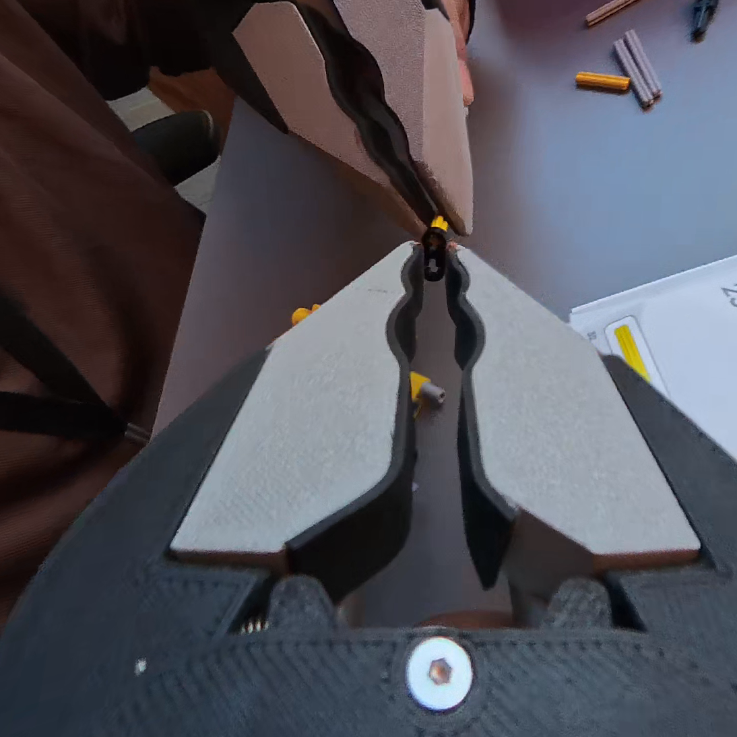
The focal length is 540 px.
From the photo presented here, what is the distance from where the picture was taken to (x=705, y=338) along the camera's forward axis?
0.465 feet

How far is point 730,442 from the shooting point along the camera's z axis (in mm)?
125

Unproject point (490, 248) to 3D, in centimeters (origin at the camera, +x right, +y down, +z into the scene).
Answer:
(5.1, -4.9, 20.7)

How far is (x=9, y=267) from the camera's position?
0.285 meters

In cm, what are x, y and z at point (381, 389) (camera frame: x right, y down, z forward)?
(0.3, 0.3, 8.9)

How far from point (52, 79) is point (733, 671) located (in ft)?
1.268

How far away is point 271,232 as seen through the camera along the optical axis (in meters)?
0.279

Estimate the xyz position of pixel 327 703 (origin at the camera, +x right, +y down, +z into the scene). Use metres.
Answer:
(-0.003, 0.029, 0.053)

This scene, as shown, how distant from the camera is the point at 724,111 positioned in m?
0.174

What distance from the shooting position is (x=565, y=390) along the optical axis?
8.5 cm

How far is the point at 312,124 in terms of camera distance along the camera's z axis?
0.166 metres

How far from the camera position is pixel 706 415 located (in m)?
0.131

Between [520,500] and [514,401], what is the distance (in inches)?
0.73

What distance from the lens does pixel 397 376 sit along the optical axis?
92mm
